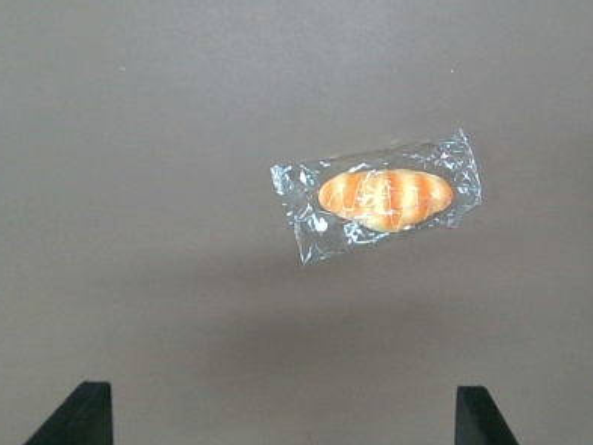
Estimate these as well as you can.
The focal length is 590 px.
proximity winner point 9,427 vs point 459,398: point 459,398
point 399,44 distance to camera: 0.574 meters
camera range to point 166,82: 0.586 meters
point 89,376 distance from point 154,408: 0.075 meters
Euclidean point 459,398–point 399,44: 0.485 meters
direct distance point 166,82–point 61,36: 0.114 meters
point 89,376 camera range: 0.634 meters
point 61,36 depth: 0.581 meters
